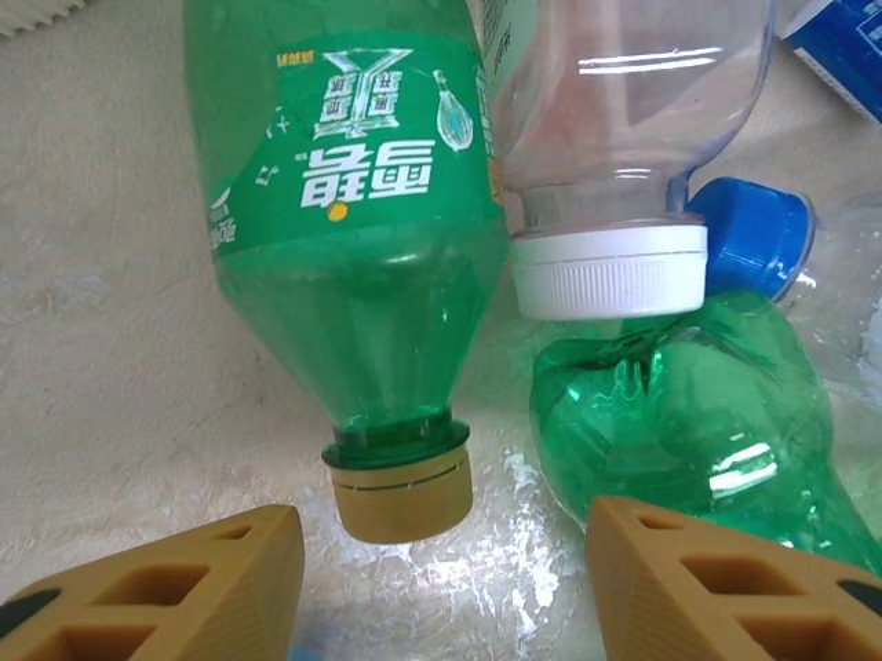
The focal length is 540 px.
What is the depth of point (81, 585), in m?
0.065
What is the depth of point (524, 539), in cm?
15.4
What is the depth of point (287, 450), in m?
0.148
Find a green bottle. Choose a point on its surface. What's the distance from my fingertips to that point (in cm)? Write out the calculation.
Where the fingertips would meet: pixel (440, 522), depth ≈ 9.4 cm
Green bottle: pixel (341, 127), depth ≈ 8.6 cm
Forward = object depth - fingertip depth = 8.6 - 9.4 = -0.8 cm
Right of the fingertips ≈ -1.6 cm
Down from the fingertips ≈ -6.6 cm
Total distance = sqrt(forward^2 + right^2 + down^2) = sqrt((-0.8)^2 + (-1.6)^2 + (-6.6)^2) = 6.8 cm
